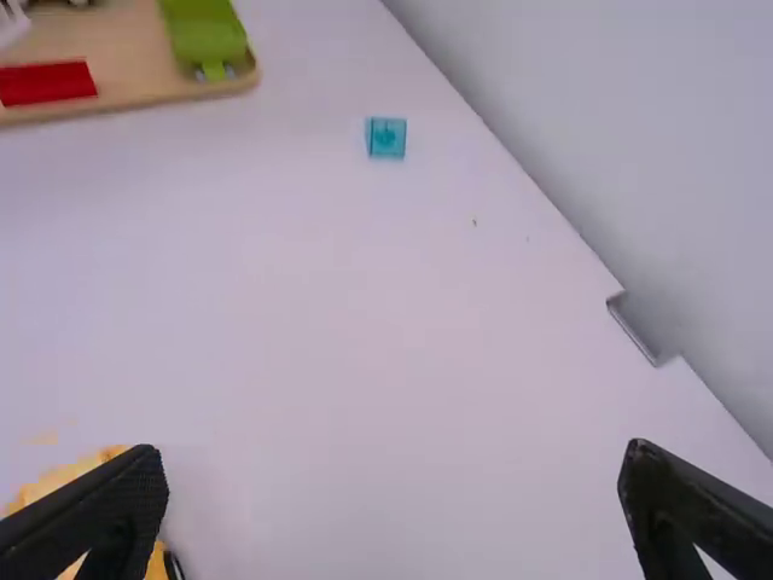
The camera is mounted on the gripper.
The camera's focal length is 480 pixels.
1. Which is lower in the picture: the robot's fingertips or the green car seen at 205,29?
the robot's fingertips
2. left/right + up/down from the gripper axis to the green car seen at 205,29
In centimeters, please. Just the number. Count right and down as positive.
-16.4, -10.3
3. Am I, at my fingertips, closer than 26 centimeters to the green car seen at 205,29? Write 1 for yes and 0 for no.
0
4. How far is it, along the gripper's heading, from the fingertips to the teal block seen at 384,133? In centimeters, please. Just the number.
37.0
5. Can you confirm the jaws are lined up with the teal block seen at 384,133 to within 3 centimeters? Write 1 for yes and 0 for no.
1
